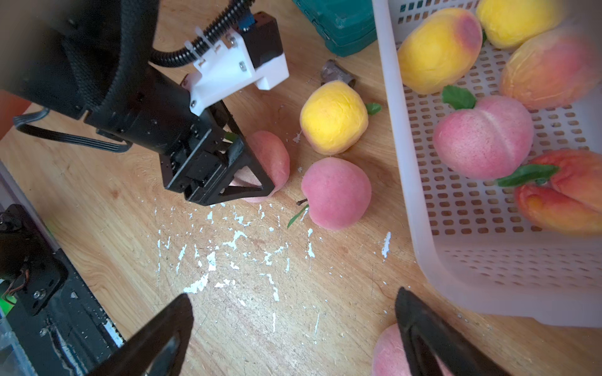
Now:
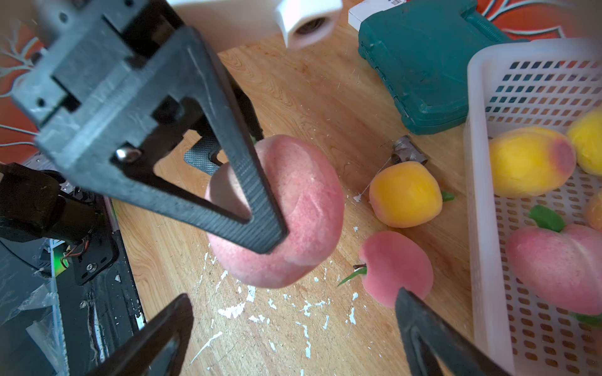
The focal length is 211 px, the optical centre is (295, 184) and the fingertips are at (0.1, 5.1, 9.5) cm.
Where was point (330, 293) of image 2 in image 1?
[286, 237]
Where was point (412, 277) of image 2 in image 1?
[348, 194]
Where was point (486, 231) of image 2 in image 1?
[400, 128]
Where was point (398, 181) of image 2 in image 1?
[320, 103]
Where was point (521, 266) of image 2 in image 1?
[444, 152]
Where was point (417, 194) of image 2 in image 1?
[339, 111]
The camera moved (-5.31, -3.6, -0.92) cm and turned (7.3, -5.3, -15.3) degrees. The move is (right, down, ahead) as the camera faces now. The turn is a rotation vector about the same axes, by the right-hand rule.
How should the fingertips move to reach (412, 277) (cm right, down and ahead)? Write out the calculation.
Same point in image 1: (348, 194)
Lens distortion: small
Corrected for the turn = (348, 194) rotated by (-7.3, 5.3, 15.3) degrees = (362, 239)
Disparity in x = 362 - 412 = -50 px
Pixels from centre = 362 - 295 = 67 px
Depth = (focal length * move right - pixels from centre * move ahead) / disparity = (211 * (-5.31) - 67 * (-0.92)) / (-50) = (-1120.41 - (-61.64)) / (-50) = -1058.77 / (-50) = 21.2 cm
Right of the camera ≈ 11.8 cm
Down from the camera ≈ 8.7 cm
Offset = (right, down, depth) - fingertips = (11.8, 8.7, 21.2) - (0.1, 5.1, 9.5) = (11.7, 3.6, 11.7) cm
Between the fingers? no
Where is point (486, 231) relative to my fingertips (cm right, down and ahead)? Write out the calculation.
Same point in image 1: (400, 128)
Lens distortion: small
Corrected for the turn = (400, 128) rotated by (-7.3, 5.3, 15.3) degrees = (431, 187)
Disparity in x = 431 - 486 = -55 px
Pixels from centre = 431 - 295 = 136 px
Depth = (focal length * move right - pixels from centre * move ahead) / disparity = (211 * (-5.31) - 136 * (-0.92)) / (-55) = (-1120.41 - (-125.12)) / (-55) = -995.29 / (-55) = 18.1 cm
Right of the camera ≈ 16.4 cm
Down from the camera ≈ 3.8 cm
Offset = (right, down, depth) - fingertips = (16.4, 3.8, 18.1) - (0.1, 5.1, 9.5) = (16.3, -1.3, 8.6) cm
Between the fingers? no
